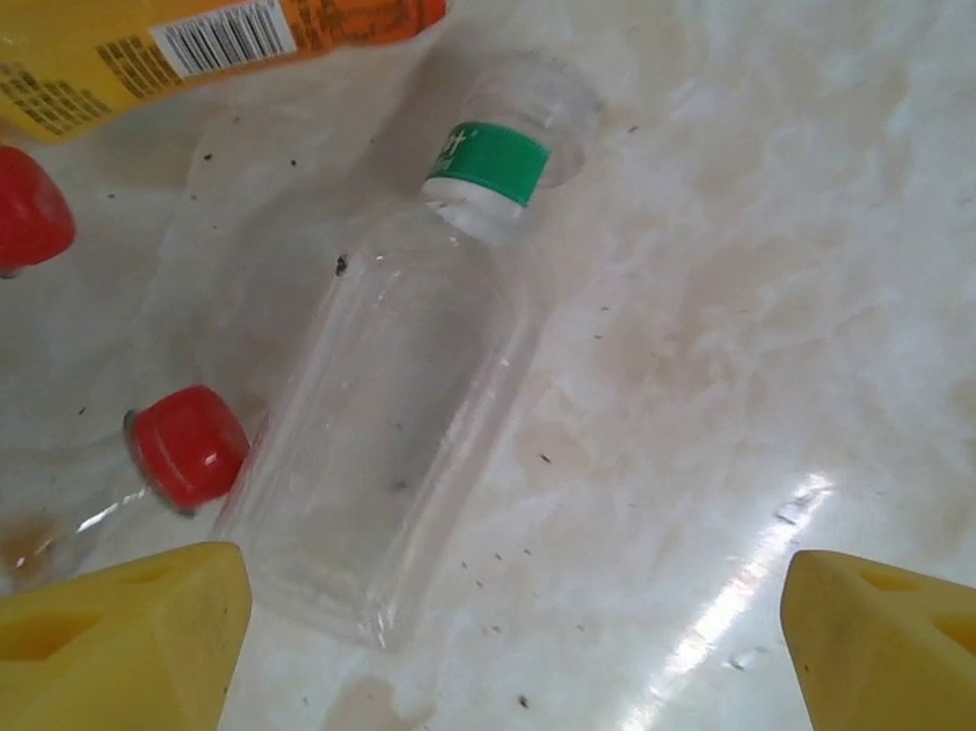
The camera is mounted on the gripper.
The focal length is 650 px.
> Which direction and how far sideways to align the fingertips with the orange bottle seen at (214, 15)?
Left by 0.078 metres
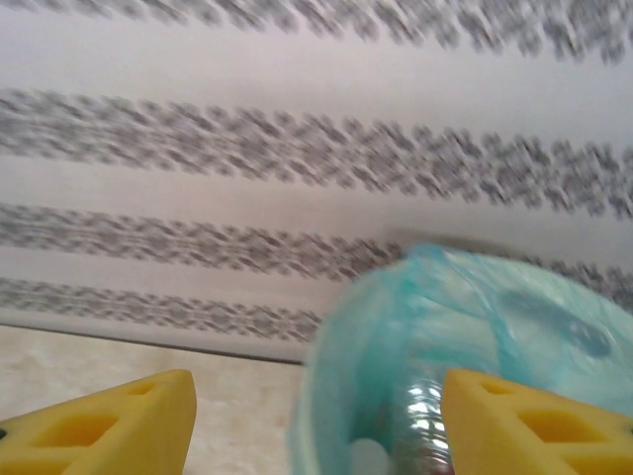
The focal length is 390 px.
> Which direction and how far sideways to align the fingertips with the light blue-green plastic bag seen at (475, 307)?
Right by 0.136 metres
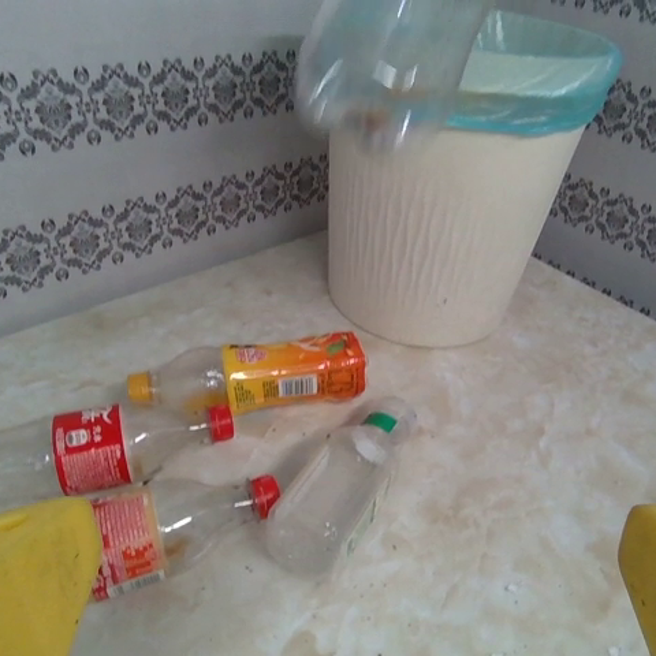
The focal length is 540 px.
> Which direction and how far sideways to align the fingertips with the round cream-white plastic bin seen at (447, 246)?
Right by 0.083 metres
